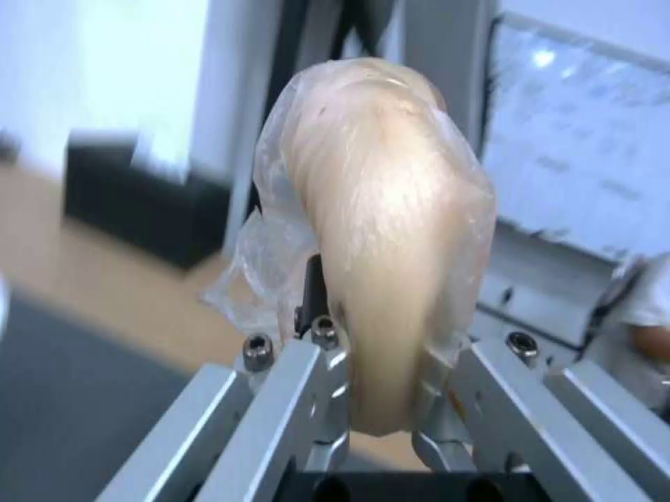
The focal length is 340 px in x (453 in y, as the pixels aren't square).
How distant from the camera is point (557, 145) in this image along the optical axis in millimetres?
2403

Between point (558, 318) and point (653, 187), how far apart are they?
3.104 feet

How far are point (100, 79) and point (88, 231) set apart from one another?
0.272 meters

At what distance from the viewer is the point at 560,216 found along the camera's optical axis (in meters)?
2.473

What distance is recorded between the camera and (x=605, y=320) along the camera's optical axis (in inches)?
63.83

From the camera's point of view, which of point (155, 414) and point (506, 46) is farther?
point (506, 46)

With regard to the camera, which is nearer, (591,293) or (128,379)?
(128,379)

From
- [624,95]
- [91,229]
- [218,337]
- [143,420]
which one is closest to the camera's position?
[143,420]

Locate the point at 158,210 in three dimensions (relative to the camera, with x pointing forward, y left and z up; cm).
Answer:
(49.8, 26.2, 4.1)

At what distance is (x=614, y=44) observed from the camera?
223.4 cm

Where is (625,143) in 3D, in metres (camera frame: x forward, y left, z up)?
(2.334, -1.981, 0.537)

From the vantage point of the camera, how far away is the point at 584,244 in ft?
8.180

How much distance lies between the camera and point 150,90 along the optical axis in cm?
60.8

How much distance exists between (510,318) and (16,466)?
313.1 centimetres

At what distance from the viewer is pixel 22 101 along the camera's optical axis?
0.651 meters

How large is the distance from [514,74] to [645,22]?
789 millimetres

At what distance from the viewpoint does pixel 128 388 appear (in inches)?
11.56
